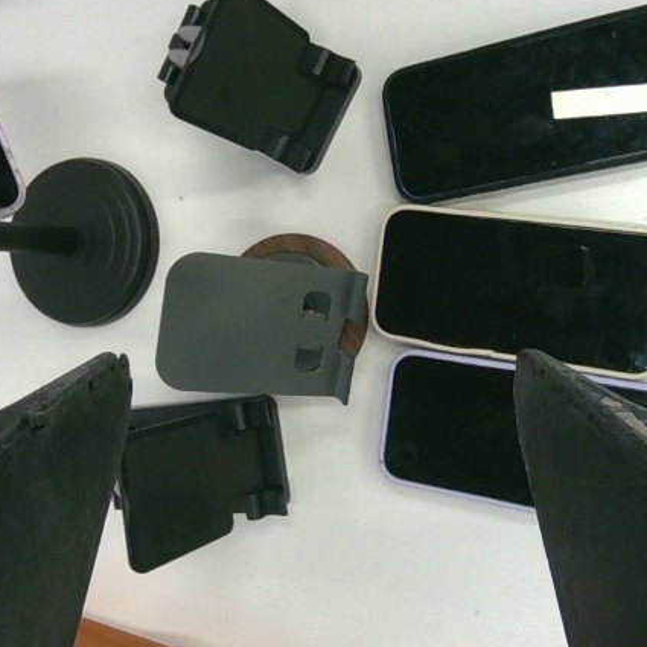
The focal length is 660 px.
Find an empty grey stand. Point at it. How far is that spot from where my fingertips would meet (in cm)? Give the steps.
Where the fingertips would meet: at (319, 366), depth ≈ 14.9 cm
Empty grey stand: at (259, 325), depth ≈ 32.6 cm
Ahead = object depth - fingertip depth = 32.6 - 14.9 = 17.7 cm
Right of the fingertips ≈ -3.2 cm
Down from the fingertips ≈ 0.2 cm
Distance = sqrt(ahead^2 + right^2 + down^2) = sqrt(17.7^2 + (-3.2)^2 + 0.2^2) = 18.0 cm
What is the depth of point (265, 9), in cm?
31.7
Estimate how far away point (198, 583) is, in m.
0.419
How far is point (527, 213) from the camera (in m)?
0.344
